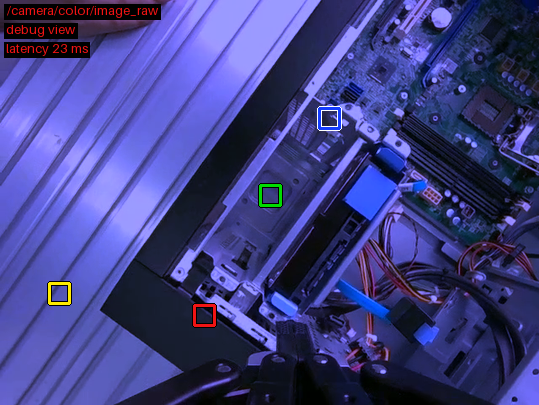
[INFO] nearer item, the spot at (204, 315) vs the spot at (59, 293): The spot at (204, 315)
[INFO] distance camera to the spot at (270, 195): 35.3 centimetres
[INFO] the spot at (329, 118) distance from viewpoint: 21.2 centimetres
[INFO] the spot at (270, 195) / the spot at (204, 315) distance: 18.9 centimetres
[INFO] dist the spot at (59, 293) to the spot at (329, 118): 34.2 centimetres
